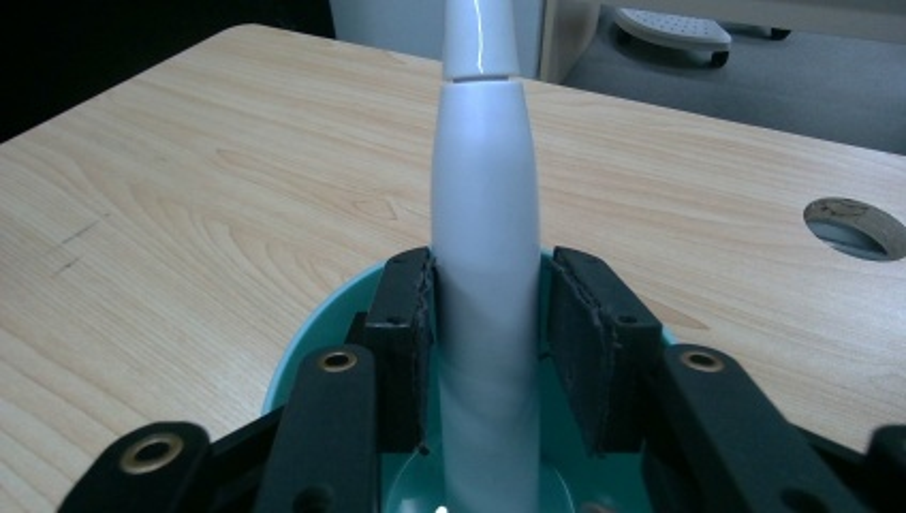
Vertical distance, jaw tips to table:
0.099 meters
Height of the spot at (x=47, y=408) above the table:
0.000 meters
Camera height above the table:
0.187 meters
